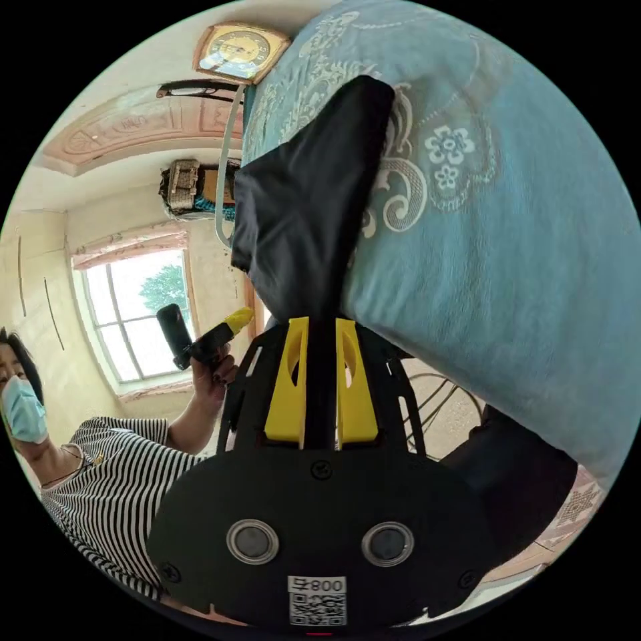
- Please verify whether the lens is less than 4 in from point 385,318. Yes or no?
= No
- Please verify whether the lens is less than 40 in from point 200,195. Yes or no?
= No
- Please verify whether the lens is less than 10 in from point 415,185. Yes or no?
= Yes
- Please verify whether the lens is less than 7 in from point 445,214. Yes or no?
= Yes
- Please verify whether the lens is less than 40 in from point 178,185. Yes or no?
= No
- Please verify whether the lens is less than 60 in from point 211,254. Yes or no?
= No
